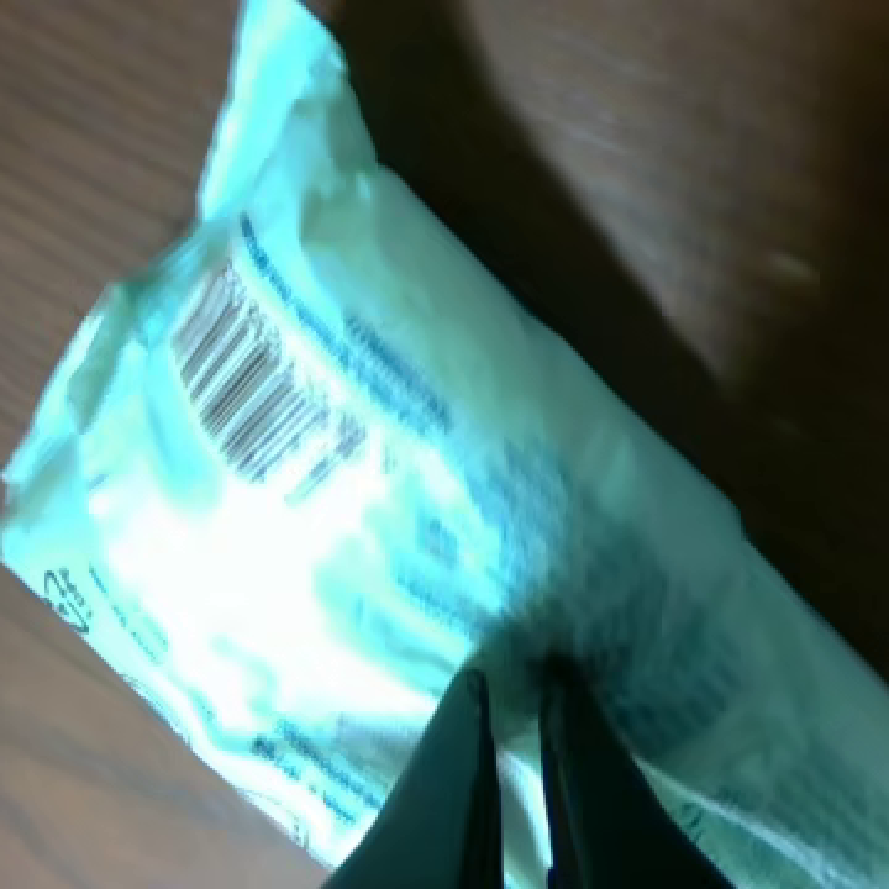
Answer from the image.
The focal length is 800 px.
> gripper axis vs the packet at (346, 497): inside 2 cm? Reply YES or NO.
NO
